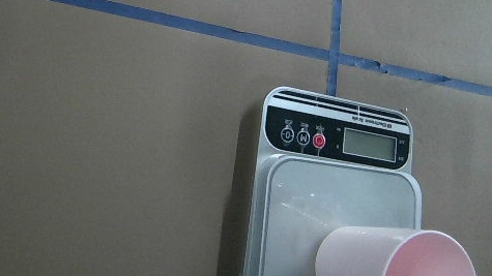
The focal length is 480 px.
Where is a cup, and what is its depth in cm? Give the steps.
Pixel: (371, 270)
Endpoints: (316, 269), (473, 269)
Size in pixels = 473 − 316 = 157 px
Real size ≈ 10.1 cm
Depth = focal length × real size ÷ size in pixels = 480 × 10.1 ÷ 157 = 30.9 cm
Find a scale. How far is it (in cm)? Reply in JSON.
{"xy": [335, 156], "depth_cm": 39.7}
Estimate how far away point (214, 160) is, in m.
0.379
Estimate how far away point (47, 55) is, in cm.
34.8
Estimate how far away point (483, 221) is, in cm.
46.3
